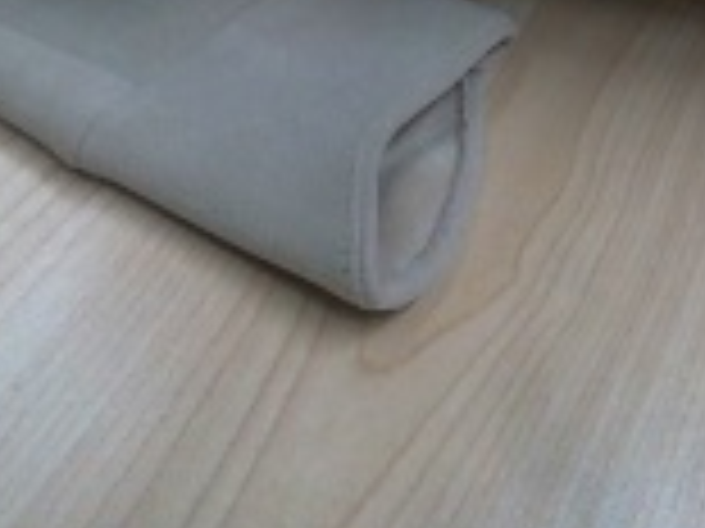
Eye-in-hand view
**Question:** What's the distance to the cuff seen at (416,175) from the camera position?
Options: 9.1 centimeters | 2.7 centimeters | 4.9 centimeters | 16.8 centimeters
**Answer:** 16.8 centimeters

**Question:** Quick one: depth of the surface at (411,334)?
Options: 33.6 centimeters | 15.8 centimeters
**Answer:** 15.8 centimeters

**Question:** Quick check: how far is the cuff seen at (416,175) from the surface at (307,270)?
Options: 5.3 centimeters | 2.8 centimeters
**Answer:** 2.8 centimeters

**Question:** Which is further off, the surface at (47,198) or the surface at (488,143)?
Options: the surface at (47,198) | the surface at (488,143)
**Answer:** the surface at (488,143)

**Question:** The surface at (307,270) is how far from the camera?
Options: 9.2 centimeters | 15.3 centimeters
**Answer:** 15.3 centimeters

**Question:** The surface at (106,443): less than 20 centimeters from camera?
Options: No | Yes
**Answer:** Yes

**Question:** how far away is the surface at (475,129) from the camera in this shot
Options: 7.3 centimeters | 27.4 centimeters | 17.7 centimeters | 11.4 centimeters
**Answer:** 17.7 centimeters

